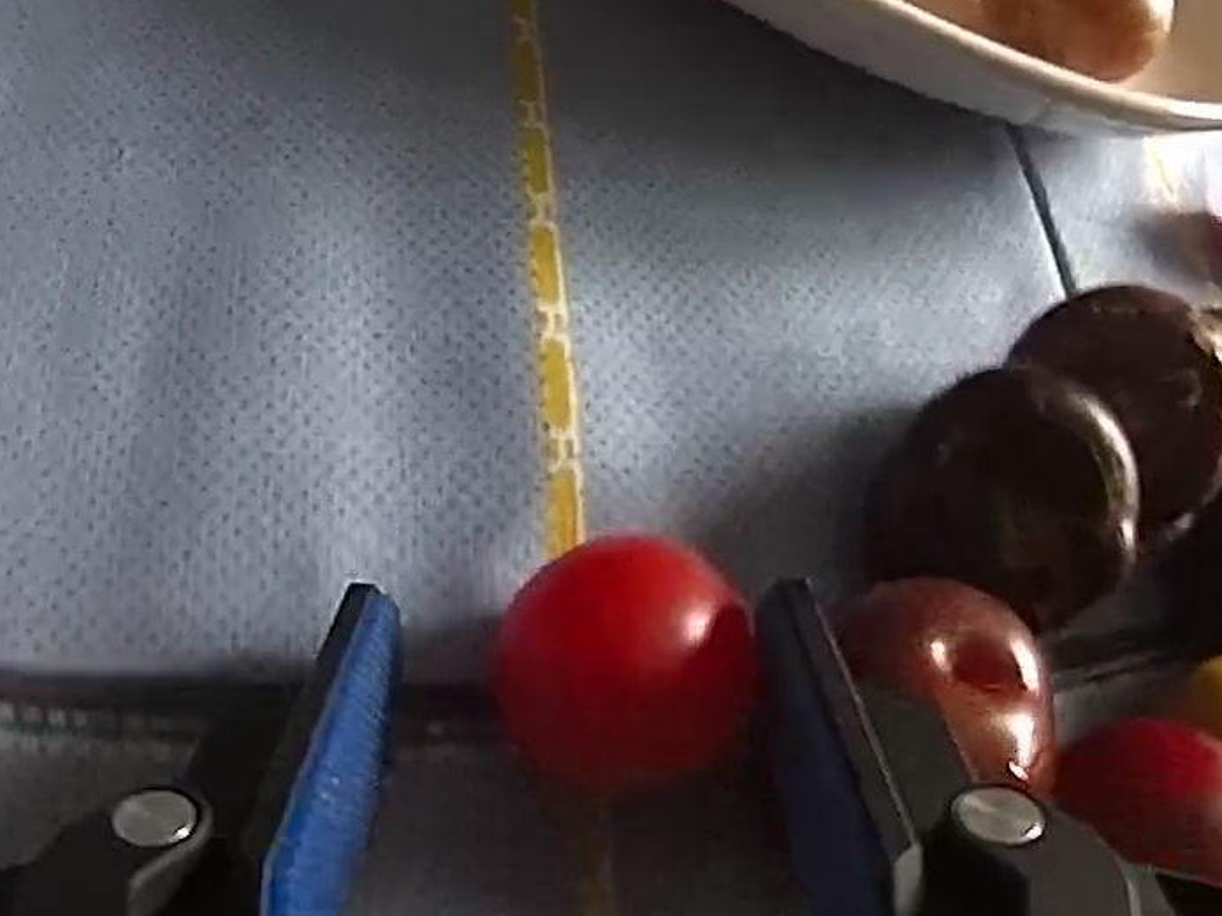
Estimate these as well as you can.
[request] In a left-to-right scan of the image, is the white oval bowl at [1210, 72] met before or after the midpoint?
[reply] after
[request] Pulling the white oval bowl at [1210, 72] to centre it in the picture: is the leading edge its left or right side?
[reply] left
